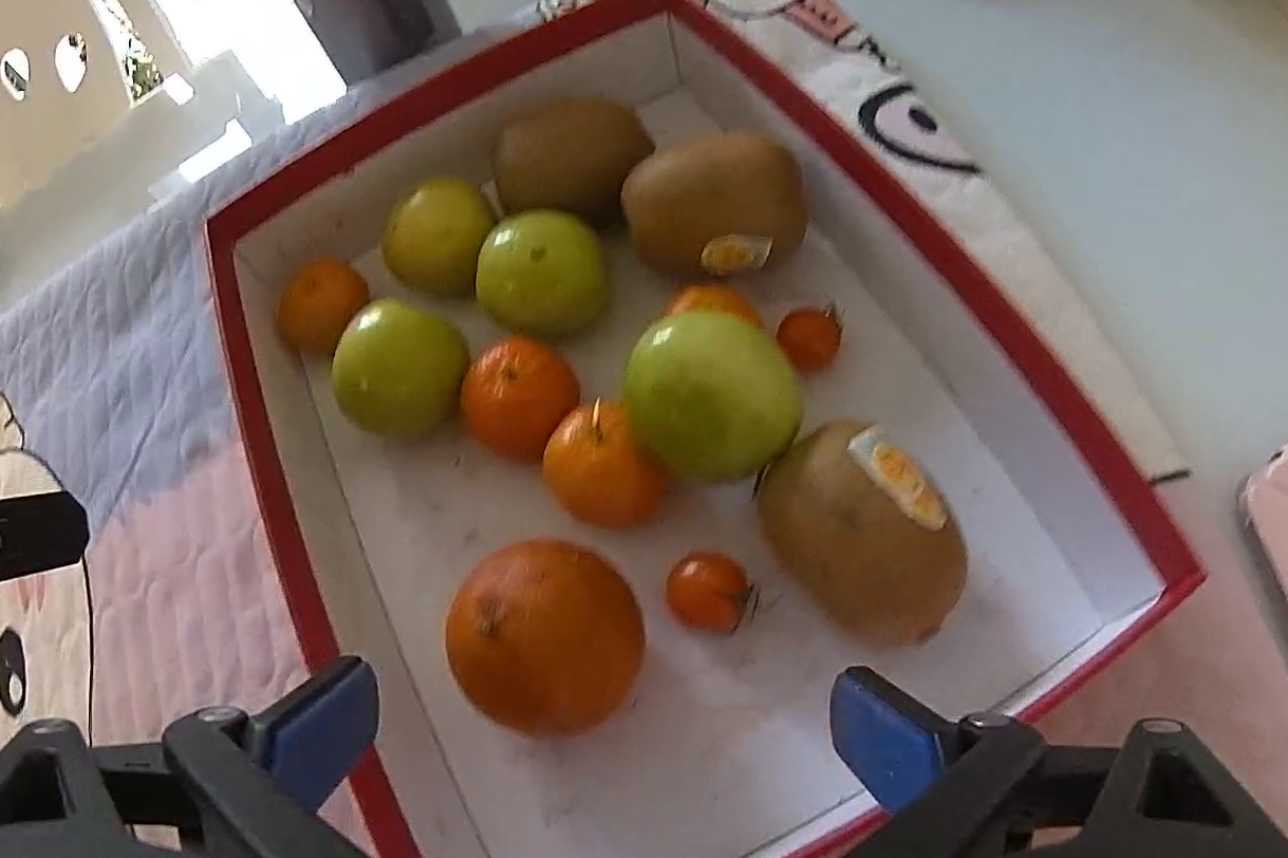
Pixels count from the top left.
<question>Any idea which is longer in real life, the cherry tomato near (712, 596) or the brown kiwi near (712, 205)?</question>
<answer>The brown kiwi.</answer>
<question>What 3D move in camera directions (left/right, up/down, forward/back) takes the box near (719, 778) to the position of the cherry tomato near (712, 596)? Round it.</question>
<answer>Left: 0 cm, up: 6 cm, forward: 0 cm.</answer>
<question>If someone slid the brown kiwi over to the box near (719, 778), would it travel up or down in the frame?</question>
<answer>Down.</answer>
